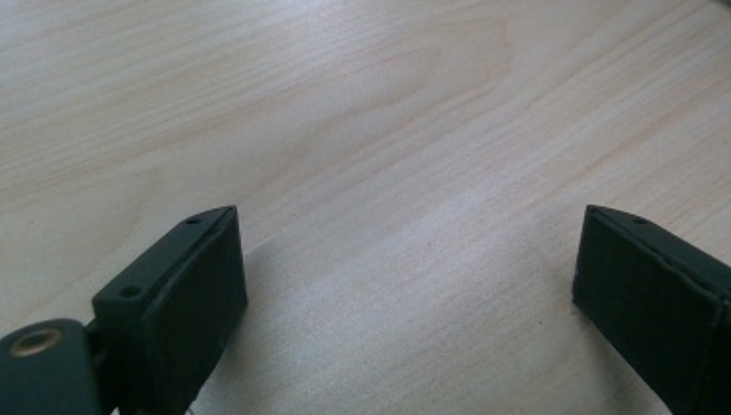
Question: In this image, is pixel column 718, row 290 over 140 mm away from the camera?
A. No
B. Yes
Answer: A.

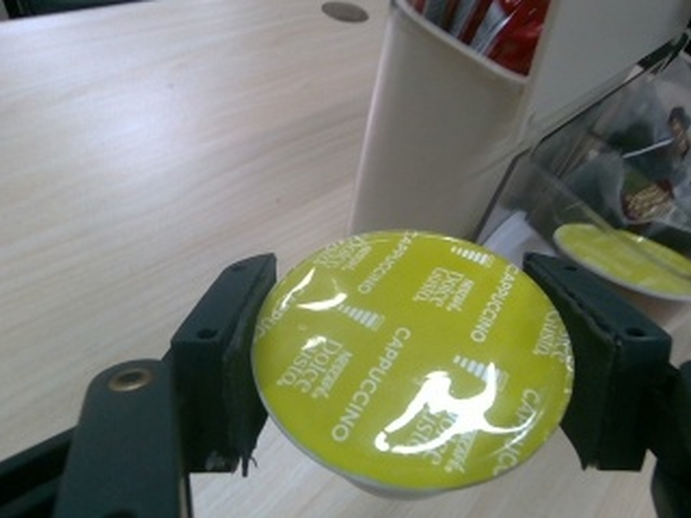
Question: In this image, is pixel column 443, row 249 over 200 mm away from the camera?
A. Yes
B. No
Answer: B.

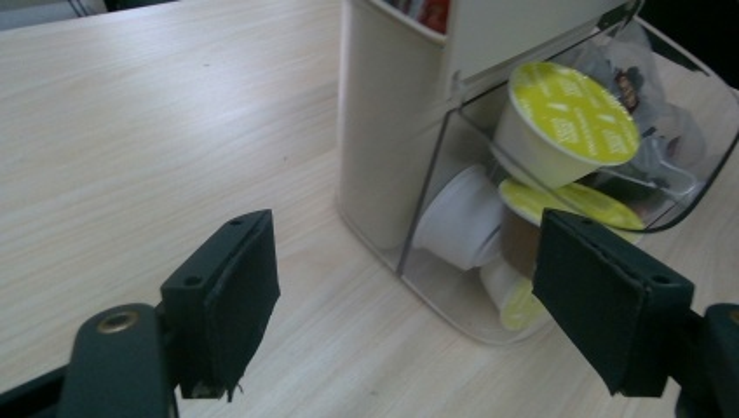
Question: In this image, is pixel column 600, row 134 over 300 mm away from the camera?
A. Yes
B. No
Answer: B.

